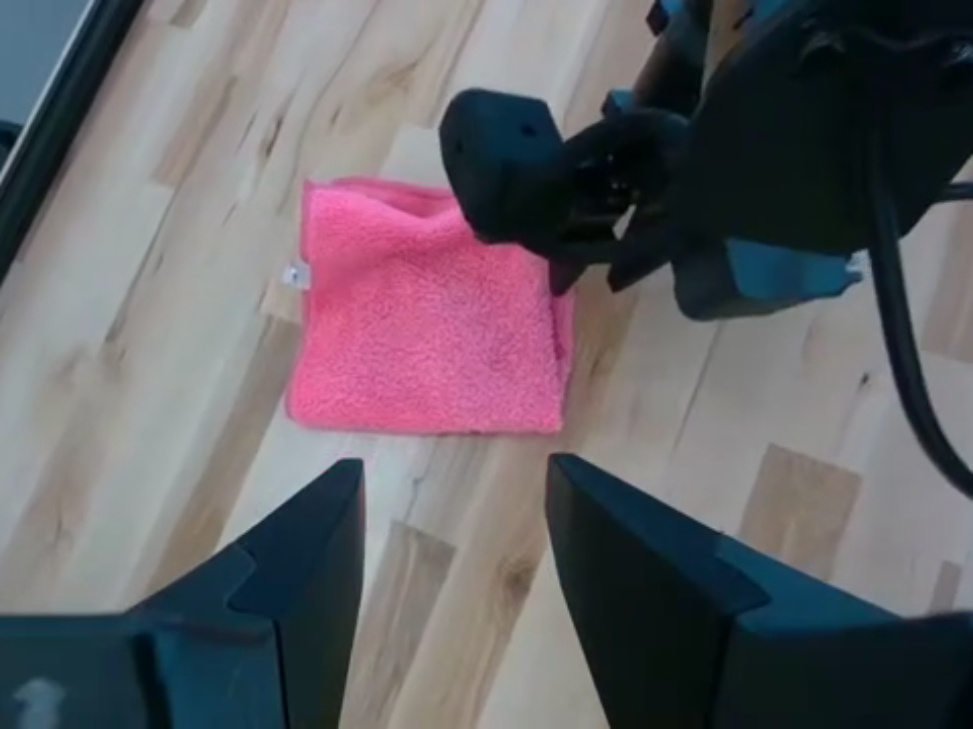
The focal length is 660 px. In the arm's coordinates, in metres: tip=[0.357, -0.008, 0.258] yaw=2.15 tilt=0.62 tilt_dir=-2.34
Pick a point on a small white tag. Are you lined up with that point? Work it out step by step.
Small white tag: pixel (296, 276)
Spot straight below the gripper: (488, 526)
Gap right in the image ≈ -0.113 m
Gap up in the image ≈ 0.155 m
Image right, in the arm's axes = (cos(yaw), sin(yaw)) = (cos(2.15), sin(2.15)) = (-0.547, 0.837)
Image up, in the arm's axes = (-sin(yaw), cos(yaw)) = (-0.837, -0.547)
Move = gap right · image right + gap up · image up = -0.113 · (-0.547, 0.837) + 0.155 · (-0.837, -0.547) = (-0.068, -0.179) m
Goal = tip + move = (0.357, -0.008) + (-0.068, -0.179) = (0.289, -0.187) m
Distance to move = √((-0.068)² + (-0.179)²) = 0.191 m
Lined up (within 0.02 m)? 0.191 ≥ 0.02, so no
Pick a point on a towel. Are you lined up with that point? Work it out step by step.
Towel: pixel (436, 343)
Spot straight below the gripper: (488, 526)
Gap right in the image ≈ -0.024 m
Gap up in the image ≈ 0.100 m
Image right, in the arm's axes = (cos(yaw), sin(yaw)) = (cos(2.15), sin(2.15)) = (-0.547, 0.837)
Image up, in the arm's axes = (-sin(yaw), cos(yaw)) = (-0.837, -0.547)
Move = gap right · image right + gap up · image up = -0.024 · (-0.547, 0.837) + 0.100 · (-0.837, -0.547) = (-0.071, -0.075) m
Goal = tip + move = (0.357, -0.008) + (-0.071, -0.075) = (0.286, -0.083) m
Distance to move = √((-0.071)² + (-0.075)²) = 0.103 m
Lined up (within 0.02 m)? 0.103 ≥ 0.02, so no
